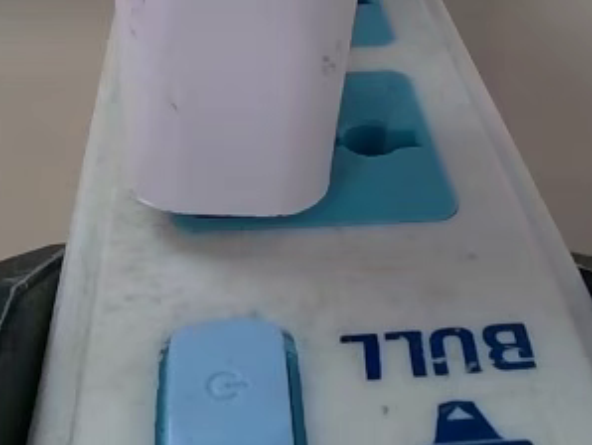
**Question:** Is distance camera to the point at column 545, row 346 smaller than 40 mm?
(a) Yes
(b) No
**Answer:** (b) No

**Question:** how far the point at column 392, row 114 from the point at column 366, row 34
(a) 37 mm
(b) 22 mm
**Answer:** (b) 22 mm

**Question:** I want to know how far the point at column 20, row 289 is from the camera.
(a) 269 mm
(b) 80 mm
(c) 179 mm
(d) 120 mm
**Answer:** (b) 80 mm

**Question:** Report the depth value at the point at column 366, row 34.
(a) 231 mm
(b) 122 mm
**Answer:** (b) 122 mm

